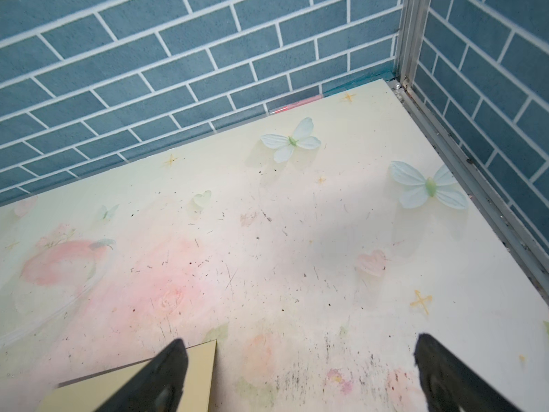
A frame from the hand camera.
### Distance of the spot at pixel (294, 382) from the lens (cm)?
Around 24.7 centimeters.

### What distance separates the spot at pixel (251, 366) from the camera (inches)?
Around 10.6 inches.

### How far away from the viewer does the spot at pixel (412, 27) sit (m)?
Around 0.405 meters.

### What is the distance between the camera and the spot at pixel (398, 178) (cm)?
Around 33.8 centimeters.

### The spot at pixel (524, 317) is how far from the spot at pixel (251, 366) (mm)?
Around 302 millimeters.

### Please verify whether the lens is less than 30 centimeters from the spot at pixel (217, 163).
No.

